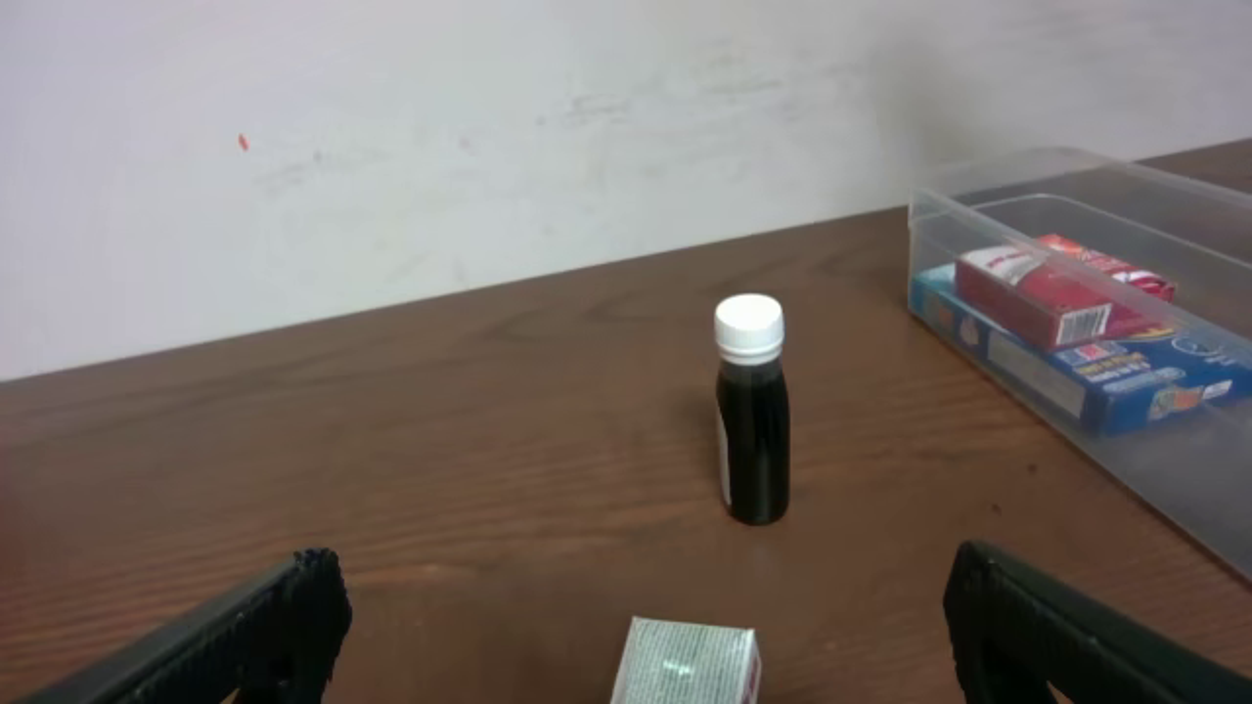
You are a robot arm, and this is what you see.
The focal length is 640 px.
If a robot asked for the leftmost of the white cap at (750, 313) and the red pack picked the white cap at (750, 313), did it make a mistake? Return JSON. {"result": "no"}
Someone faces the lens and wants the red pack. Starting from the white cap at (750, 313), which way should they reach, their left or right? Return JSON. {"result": "left"}
